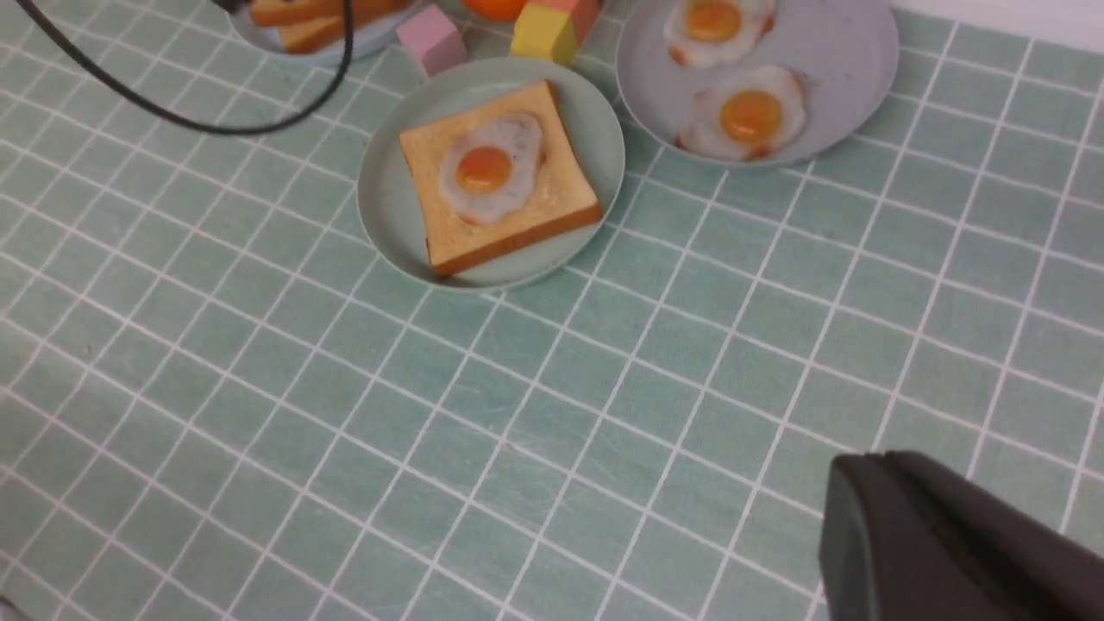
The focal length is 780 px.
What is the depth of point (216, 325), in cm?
54.6
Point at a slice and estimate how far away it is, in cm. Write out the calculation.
Pixel: (561, 208)
Edge pixels: (421, 206), (571, 150)
Size in pixels = √((571 - 421)² + (206 - 150)²) = 160 px
Actual size ≈ 10.9 cm
Depth = focal length × actual size / size in pixels = 780 × 10.9 / 160 = 53.1 cm
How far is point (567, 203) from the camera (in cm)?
50.9
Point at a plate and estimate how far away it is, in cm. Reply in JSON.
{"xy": [473, 83], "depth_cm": 57.8}
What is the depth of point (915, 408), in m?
0.44
